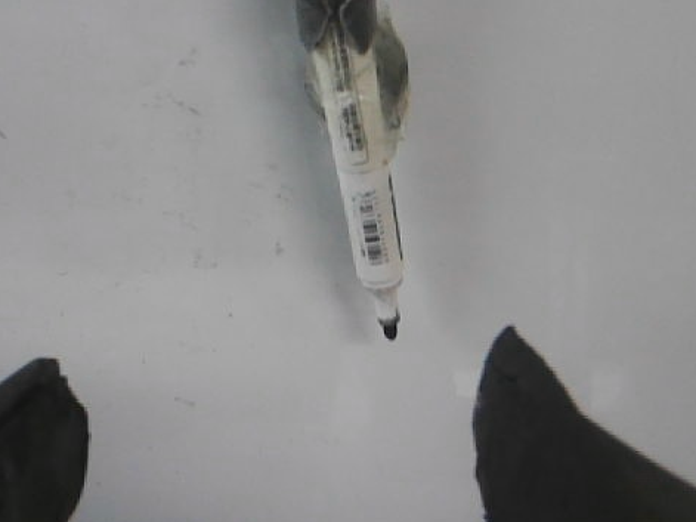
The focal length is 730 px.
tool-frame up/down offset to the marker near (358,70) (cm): 5.0 up
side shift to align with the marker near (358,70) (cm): 2.1 right
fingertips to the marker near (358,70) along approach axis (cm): 9.0
